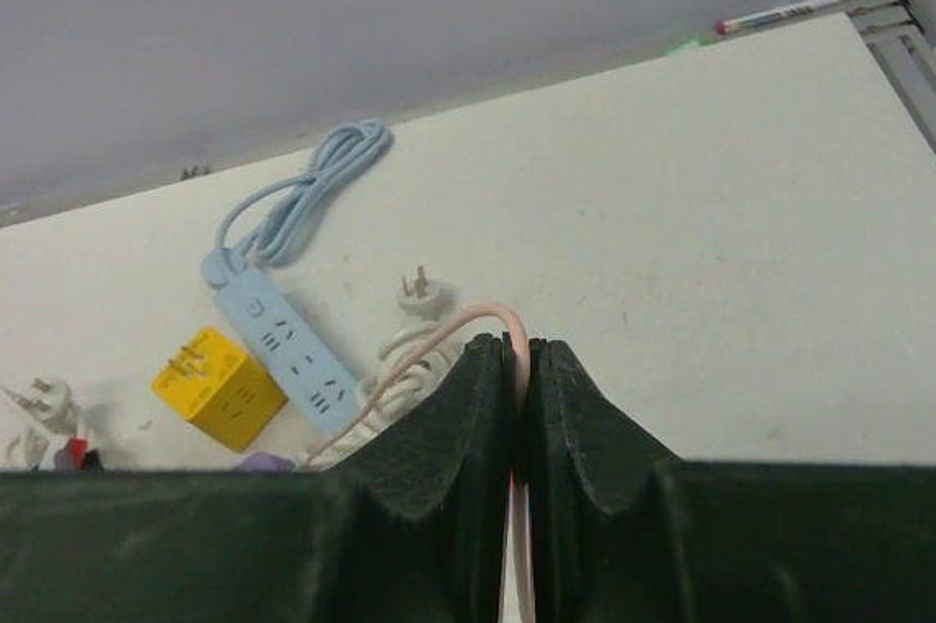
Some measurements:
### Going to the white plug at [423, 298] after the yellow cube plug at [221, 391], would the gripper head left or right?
right

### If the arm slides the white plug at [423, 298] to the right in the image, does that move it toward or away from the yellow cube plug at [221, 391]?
away from

